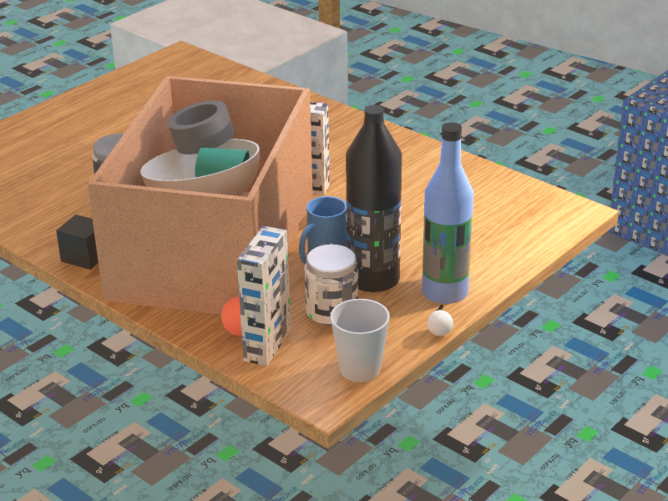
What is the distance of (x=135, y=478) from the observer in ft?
9.78

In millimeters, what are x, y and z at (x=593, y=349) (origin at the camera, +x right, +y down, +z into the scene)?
(659, 251, 3349)

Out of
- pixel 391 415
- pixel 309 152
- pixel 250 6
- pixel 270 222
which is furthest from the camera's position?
pixel 250 6

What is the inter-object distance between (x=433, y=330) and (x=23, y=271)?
1.94 meters

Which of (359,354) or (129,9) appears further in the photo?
(129,9)

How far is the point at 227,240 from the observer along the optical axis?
6.624 ft

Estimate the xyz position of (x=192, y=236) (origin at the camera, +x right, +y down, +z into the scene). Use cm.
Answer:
(-21.8, -2.1, 203.0)

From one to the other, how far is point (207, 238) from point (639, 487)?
137.3cm

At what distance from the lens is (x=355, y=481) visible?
2961mm

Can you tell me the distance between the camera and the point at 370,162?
2020mm

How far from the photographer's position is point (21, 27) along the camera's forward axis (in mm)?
5063

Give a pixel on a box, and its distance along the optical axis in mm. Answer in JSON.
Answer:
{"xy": [264, 295], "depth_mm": 1921}

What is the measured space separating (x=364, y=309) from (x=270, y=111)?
0.50 metres

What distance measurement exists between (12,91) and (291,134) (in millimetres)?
2668

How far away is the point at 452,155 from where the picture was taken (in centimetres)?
199.4

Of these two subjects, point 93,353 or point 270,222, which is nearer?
point 270,222

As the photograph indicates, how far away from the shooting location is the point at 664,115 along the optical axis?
3.50 m

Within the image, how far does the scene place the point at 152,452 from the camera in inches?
120.00
